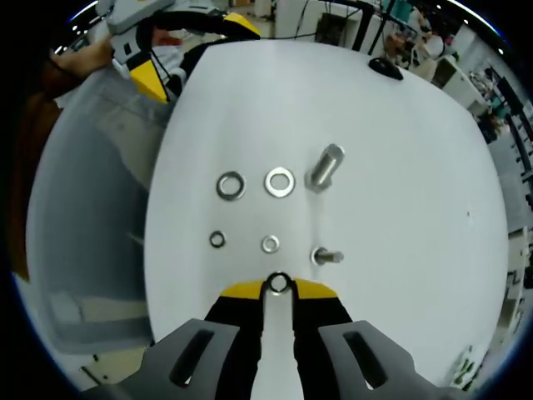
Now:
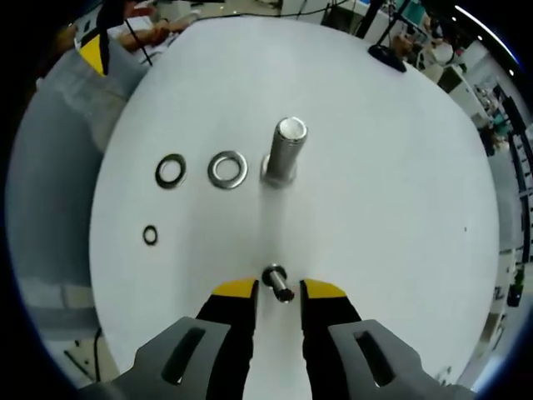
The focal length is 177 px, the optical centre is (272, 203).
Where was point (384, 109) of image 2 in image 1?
[388, 120]
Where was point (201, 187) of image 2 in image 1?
[259, 198]
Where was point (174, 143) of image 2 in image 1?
[228, 162]
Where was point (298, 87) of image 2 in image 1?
[320, 110]
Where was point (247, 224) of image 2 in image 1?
[300, 222]
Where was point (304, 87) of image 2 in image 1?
[324, 109]
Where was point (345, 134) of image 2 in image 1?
[361, 147]
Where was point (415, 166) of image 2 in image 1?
[418, 165]
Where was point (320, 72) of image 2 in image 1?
[334, 93]
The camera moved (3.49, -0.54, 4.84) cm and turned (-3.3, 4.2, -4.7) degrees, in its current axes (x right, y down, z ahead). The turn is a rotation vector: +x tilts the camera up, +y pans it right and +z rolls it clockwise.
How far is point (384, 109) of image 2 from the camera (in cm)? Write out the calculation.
In image 1: (388, 120)
Lens distortion: too large to triangulate
Estimated depth ≈ 19.1 cm
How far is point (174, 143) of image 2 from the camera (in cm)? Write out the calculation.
In image 1: (228, 162)
Lens distortion: too large to triangulate
Estimated depth ≈ 15.0 cm
